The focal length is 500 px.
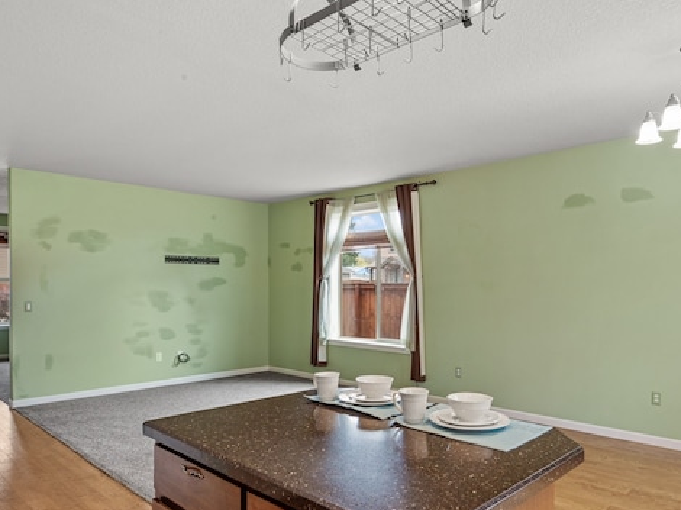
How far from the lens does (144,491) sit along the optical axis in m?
3.19

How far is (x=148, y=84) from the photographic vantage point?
331 cm

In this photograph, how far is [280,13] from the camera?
2.46 metres

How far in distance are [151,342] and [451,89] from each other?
501 centimetres

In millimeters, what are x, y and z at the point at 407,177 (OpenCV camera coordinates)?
(790, -887, 5812)

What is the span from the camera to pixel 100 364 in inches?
240

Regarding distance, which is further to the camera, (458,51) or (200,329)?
(200,329)

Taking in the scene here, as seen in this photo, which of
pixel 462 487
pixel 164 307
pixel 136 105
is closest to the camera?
pixel 462 487

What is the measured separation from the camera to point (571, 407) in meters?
4.34

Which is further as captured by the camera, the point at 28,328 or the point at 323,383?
the point at 28,328

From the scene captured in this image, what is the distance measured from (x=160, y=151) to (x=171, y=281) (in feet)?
7.69

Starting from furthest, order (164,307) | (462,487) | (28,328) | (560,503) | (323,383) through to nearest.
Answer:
1. (164,307)
2. (28,328)
3. (560,503)
4. (323,383)
5. (462,487)

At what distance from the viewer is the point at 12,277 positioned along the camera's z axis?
217 inches

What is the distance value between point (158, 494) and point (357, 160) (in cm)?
392

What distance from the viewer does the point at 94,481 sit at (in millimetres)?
3418

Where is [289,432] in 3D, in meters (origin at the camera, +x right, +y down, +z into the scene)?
(-0.16, 0.55, 1.52)

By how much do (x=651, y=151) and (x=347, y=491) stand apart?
4.09 meters

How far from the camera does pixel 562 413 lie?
173 inches

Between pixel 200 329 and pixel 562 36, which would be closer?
pixel 562 36

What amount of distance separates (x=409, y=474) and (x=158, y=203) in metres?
6.16

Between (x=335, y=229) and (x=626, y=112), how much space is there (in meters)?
3.83

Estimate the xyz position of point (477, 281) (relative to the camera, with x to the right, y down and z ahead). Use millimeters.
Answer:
(1426, 282, 5096)

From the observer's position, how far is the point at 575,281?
4375mm
